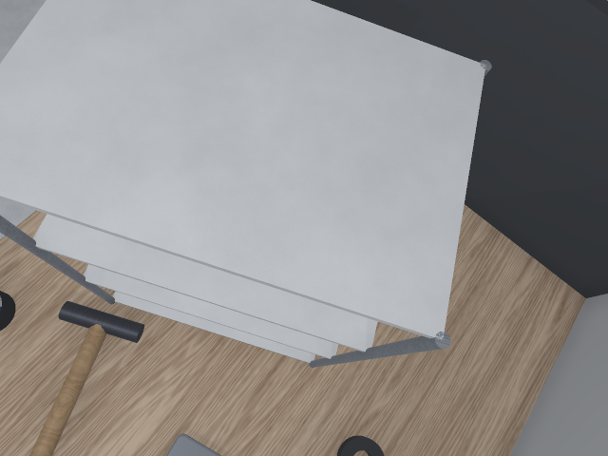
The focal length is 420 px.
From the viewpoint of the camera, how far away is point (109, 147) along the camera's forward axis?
0.257m

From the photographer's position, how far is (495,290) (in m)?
0.731

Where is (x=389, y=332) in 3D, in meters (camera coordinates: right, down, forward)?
(0.137, 0.166, 0.675)

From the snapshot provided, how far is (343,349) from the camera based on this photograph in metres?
0.654

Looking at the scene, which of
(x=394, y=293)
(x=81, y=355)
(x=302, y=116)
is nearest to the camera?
(x=394, y=293)

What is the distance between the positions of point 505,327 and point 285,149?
1.970 feet

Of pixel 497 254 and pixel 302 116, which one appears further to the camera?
pixel 497 254

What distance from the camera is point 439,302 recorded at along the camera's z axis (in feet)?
0.851

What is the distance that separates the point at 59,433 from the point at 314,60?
0.551 meters

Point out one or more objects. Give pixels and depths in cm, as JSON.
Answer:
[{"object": "hammer", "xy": [81, 366], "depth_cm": 56.3}]

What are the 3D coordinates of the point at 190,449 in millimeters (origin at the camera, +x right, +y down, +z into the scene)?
(-151, 296, 563)

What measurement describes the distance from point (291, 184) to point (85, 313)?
0.455 metres

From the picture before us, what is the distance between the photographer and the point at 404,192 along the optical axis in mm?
281

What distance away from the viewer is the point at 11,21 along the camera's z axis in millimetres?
1515

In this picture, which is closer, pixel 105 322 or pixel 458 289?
pixel 105 322

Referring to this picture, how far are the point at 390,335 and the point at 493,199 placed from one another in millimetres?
292

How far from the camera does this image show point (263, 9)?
0.314 meters

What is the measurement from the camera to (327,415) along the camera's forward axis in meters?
0.618
